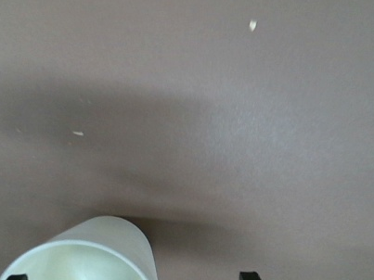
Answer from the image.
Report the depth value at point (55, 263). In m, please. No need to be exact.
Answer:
0.20m
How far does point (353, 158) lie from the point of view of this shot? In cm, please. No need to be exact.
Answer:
23cm
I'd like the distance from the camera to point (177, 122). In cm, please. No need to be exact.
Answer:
23cm
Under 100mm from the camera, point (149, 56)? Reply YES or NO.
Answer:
NO
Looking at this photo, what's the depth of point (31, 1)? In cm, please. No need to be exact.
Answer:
22cm
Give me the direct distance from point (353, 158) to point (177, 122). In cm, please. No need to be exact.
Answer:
11cm
